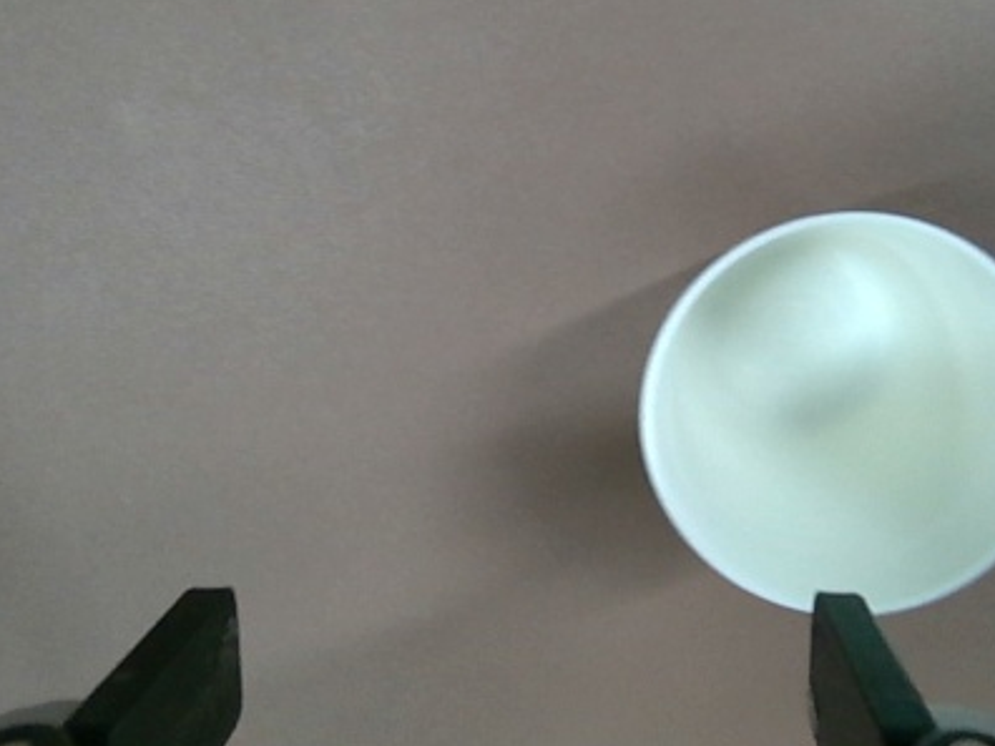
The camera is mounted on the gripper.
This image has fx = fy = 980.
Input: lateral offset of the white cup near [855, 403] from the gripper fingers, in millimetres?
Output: 82 mm right
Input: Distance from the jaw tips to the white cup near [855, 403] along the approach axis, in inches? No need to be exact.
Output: 4 in
